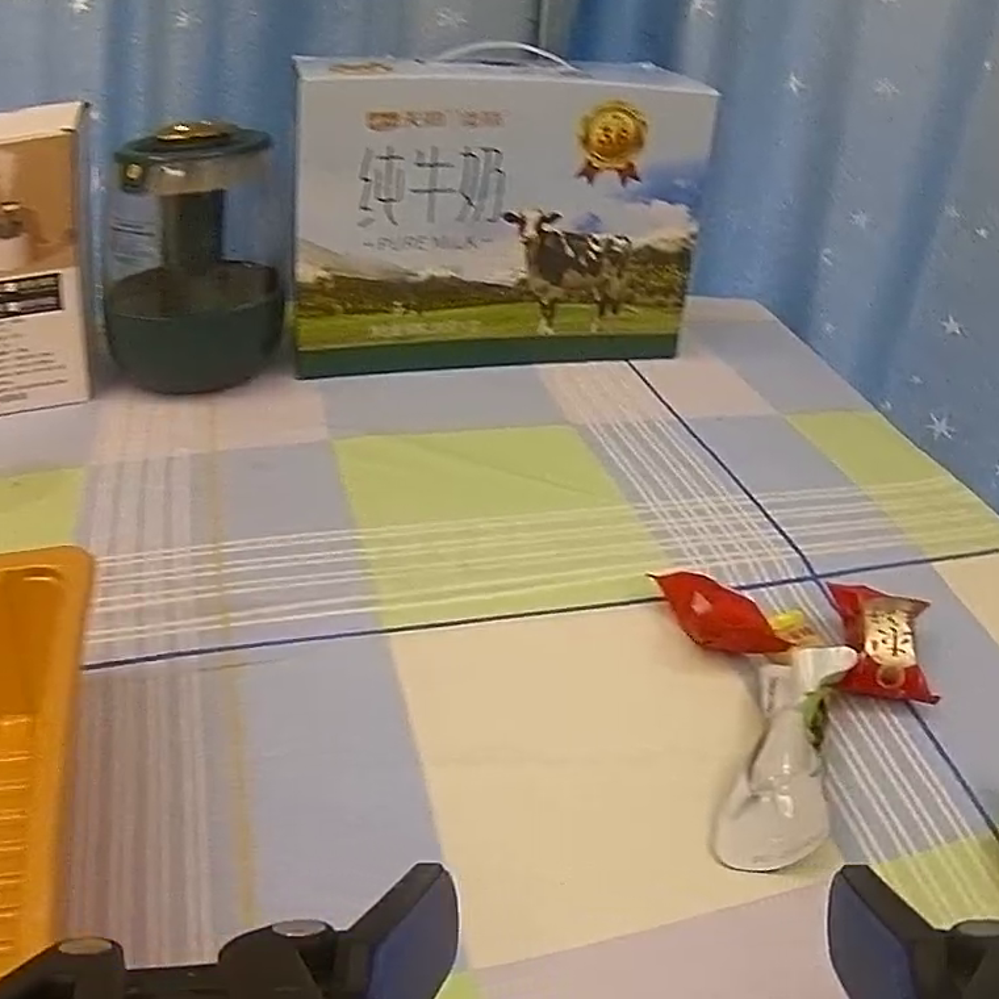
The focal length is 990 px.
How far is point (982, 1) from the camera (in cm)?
69.8
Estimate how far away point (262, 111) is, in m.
0.749
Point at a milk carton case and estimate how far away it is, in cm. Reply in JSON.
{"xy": [485, 213], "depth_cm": 58.1}
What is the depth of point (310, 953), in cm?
9.7
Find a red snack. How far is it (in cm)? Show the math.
Pixel: (880, 623)
Edge pixels: (876, 590), (888, 697)
Size in pixels = sqrt((888 - 876)**2 + (697 - 590)**2) = 108 px
Physical size ~ 5.0 cm
Depth = focal length * physical size / size in pixels = 990 * 5.0 / 108 = 45.8 cm
